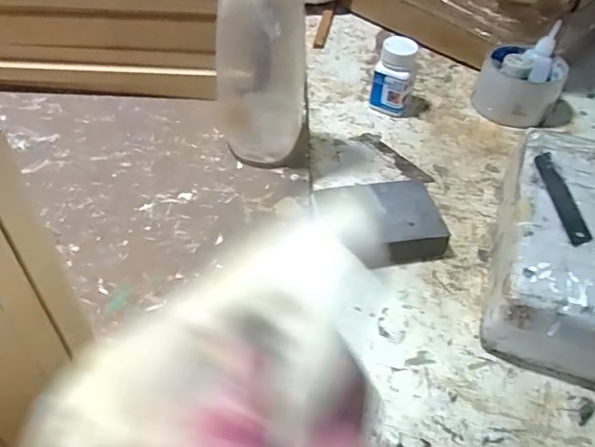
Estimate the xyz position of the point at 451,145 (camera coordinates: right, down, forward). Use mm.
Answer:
(160, -81, 541)

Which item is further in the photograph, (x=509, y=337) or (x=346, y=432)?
(x=509, y=337)

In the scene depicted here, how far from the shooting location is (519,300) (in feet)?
1.077

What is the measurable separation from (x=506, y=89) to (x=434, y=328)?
1.004 feet

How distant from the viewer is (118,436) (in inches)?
6.01

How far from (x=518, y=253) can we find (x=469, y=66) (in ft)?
1.224

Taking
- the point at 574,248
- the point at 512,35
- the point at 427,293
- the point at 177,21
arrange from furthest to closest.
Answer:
the point at 512,35, the point at 177,21, the point at 427,293, the point at 574,248

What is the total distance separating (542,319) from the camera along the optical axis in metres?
0.327

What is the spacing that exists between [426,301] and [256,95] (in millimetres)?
249

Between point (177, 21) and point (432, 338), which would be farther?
point (177, 21)

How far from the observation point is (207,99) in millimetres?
544

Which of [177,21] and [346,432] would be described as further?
[177,21]

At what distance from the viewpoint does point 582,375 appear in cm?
35.5

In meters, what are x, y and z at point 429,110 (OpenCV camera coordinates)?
(0.147, -0.126, 0.581)

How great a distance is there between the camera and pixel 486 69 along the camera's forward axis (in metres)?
0.570

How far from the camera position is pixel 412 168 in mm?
512

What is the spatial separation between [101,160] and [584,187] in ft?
1.334

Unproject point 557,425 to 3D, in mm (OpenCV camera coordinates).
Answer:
(167, 130, 335)

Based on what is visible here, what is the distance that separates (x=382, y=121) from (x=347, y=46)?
171 mm

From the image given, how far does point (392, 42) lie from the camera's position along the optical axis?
53.8cm

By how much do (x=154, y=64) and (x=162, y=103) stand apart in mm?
39

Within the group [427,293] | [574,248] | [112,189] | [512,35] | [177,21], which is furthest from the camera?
[512,35]

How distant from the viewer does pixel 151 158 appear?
1.581ft
